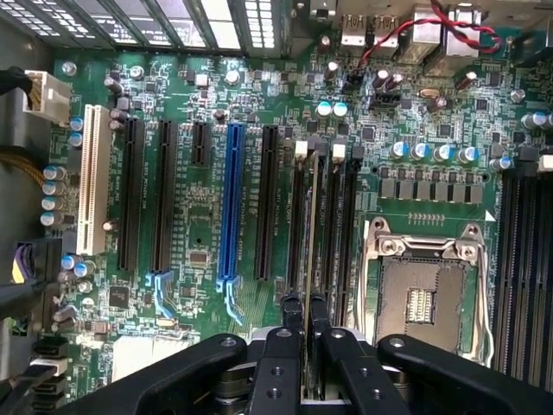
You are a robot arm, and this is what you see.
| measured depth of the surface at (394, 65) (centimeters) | 20 |
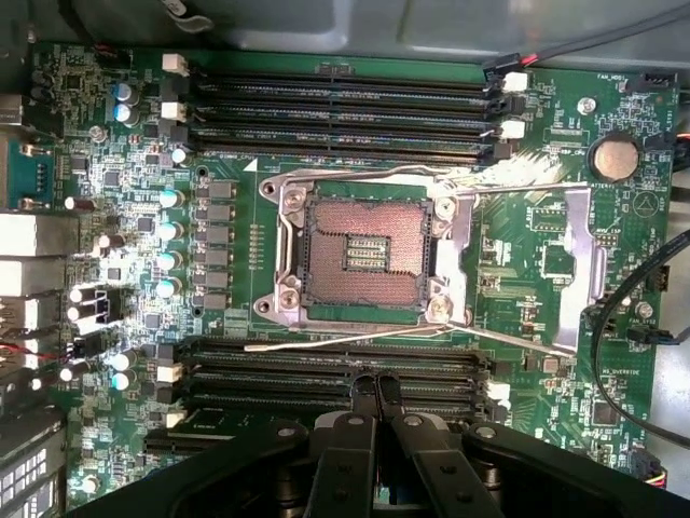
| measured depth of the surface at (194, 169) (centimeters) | 20 |
